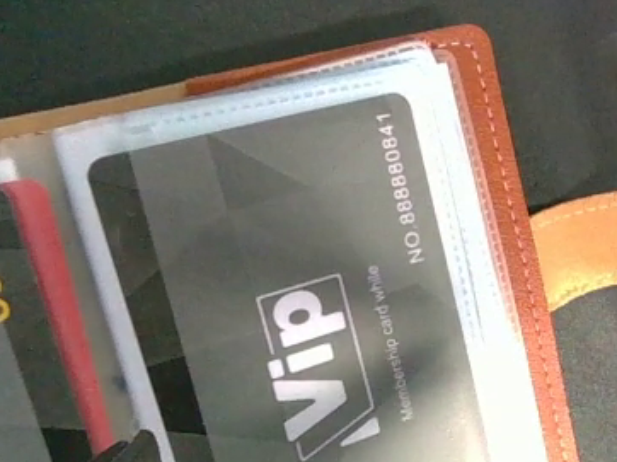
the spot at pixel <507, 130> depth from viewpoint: 13.1 cm.
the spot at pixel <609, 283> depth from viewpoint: 14.7 cm.
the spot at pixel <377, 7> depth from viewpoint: 13.4 cm.
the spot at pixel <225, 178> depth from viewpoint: 11.3 cm.
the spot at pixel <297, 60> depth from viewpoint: 12.4 cm.
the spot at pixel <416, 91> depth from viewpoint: 12.2 cm.
